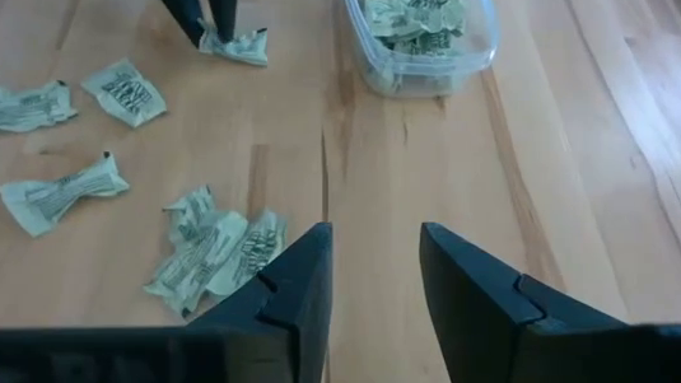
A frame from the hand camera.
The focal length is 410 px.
the surface at 612,230 observed depth (inches): 10.2
the surface at 503,17 ↔ the surface at 233,224 distance (inches): 11.1
distance from camera to the surface at 503,17 (inches): 13.4
3D distance between the surface at 494,68 and the surface at 514,220 (inches): 5.0
the surface at 233,224 depth (inches): 8.5
3D distance between the surface at 162,103 and the surface at 612,230 (inches): 11.6
closer to camera (the surface at 162,103 vs the surface at 494,68): surface at 162,103
